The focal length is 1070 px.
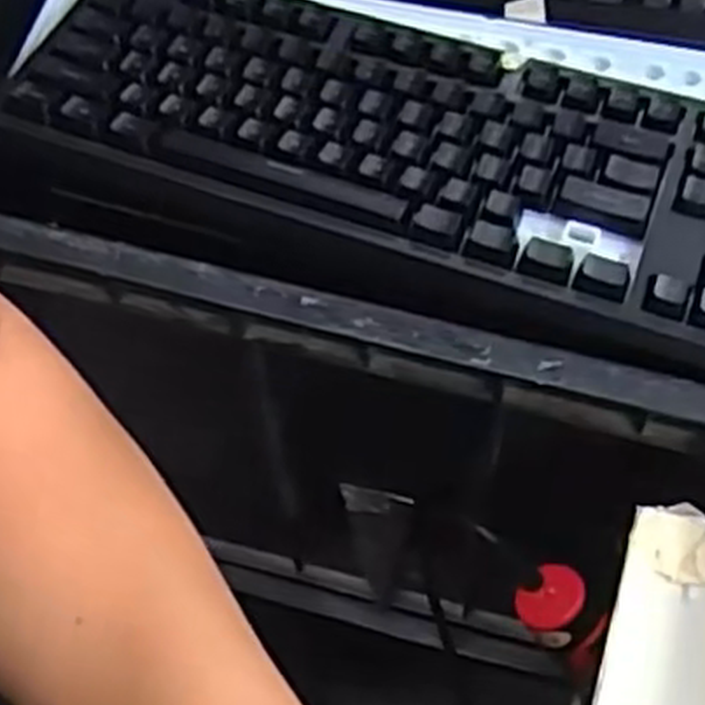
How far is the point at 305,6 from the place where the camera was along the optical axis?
1.759 feet

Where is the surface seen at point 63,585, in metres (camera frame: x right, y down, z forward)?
(-0.083, 0.067, 0.308)

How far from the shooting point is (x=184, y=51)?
0.511 meters

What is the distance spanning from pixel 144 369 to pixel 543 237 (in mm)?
228

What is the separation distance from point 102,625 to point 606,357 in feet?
0.771

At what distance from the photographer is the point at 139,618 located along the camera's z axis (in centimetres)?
30.6

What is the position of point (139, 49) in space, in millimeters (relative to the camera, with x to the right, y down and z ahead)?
(-98, -139, 514)

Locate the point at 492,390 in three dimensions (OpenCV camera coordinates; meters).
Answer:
(0.063, 0.018, 0.482)

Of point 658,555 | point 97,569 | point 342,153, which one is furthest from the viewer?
point 342,153

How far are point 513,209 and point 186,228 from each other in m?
0.141

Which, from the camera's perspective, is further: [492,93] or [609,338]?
[492,93]

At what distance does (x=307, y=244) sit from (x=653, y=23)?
25.5cm

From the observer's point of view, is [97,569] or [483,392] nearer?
[97,569]

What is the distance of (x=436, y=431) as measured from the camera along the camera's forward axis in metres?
0.528

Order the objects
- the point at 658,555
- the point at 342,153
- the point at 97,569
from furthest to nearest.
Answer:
the point at 342,153 → the point at 658,555 → the point at 97,569

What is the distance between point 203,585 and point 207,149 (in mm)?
220

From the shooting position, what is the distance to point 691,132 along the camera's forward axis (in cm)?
48.7

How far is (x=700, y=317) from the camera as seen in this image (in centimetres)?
42.6

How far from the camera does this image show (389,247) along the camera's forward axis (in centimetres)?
45.5

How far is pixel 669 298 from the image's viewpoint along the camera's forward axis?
43.3 centimetres

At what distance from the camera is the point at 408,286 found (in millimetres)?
454

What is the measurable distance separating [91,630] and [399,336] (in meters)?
0.194
